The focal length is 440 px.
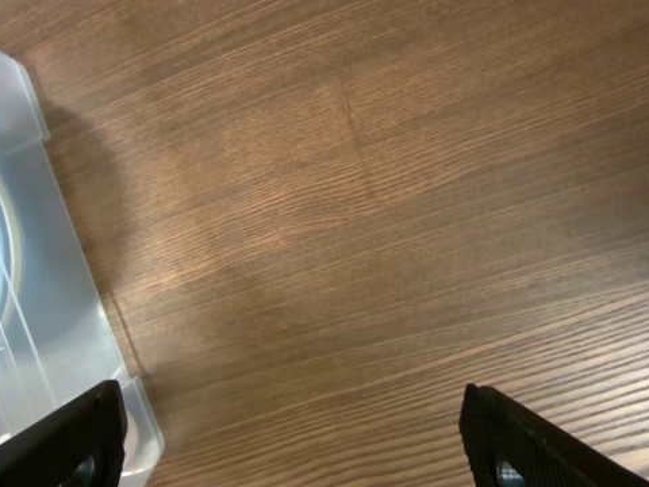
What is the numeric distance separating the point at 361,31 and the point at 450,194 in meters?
0.133

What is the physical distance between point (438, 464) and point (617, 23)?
336 millimetres

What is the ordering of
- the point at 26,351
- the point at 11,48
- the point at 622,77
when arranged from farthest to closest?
the point at 11,48
the point at 622,77
the point at 26,351

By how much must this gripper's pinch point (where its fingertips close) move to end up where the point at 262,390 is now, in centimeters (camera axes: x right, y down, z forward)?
(-4.4, 7.9, 24.4)

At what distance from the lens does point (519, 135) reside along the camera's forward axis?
1.024 feet

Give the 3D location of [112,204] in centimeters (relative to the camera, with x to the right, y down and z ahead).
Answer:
(-16.8, -3.1, 33.8)

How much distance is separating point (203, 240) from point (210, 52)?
0.142m

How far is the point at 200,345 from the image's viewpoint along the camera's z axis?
13.41 inches

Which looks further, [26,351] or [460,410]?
[460,410]

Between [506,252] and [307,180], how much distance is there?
152 millimetres

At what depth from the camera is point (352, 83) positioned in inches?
12.52

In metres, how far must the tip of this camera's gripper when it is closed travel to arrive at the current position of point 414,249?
0.240

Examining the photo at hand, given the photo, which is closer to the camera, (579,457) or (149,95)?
(579,457)

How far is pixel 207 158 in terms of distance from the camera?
330 mm

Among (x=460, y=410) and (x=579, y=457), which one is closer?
(x=579, y=457)

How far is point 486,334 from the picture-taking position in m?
0.323

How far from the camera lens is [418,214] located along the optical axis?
0.321 metres

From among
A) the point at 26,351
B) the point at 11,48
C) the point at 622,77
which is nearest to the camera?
the point at 26,351

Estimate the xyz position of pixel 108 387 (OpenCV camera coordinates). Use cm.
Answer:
(-4.3, 2.8, 8.4)

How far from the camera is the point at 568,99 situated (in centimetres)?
30.8

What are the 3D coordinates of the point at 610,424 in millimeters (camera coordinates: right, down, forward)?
(204, 129, 321)

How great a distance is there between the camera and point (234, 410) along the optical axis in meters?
0.342

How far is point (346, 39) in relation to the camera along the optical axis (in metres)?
0.316

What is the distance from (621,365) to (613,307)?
42 millimetres

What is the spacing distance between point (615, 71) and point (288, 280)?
0.270 metres

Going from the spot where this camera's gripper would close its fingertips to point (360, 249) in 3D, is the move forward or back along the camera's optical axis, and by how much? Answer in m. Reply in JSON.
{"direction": "forward", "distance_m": 0.231}

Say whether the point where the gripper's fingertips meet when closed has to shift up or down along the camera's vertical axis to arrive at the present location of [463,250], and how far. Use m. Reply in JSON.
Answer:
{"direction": "up", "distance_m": 0.029}
